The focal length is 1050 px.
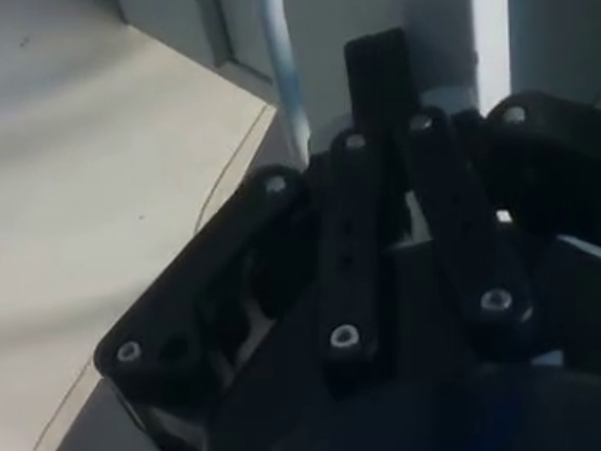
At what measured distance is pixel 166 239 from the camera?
2.219 ft

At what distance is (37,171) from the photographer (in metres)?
0.58

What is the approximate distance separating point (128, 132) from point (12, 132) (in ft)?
0.26

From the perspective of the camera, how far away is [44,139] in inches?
22.55

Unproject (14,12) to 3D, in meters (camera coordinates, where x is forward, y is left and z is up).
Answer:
(0.525, 0.144, 0.107)

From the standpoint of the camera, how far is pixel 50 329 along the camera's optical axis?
64.0 cm

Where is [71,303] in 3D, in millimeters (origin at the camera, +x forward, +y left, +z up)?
(643, 141, -48)

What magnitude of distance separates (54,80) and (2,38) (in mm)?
41

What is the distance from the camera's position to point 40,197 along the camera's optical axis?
1.933ft

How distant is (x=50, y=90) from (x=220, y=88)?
4.87 inches

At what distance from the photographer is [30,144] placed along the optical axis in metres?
0.57

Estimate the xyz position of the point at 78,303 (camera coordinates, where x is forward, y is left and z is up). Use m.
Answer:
(0.646, 0.138, -0.048)

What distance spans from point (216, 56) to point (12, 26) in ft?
0.35

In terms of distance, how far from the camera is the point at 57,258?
618 mm

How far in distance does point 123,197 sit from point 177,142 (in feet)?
0.16

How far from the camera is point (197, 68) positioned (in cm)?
63.0

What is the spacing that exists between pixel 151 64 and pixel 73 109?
55 millimetres

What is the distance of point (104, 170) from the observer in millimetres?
613
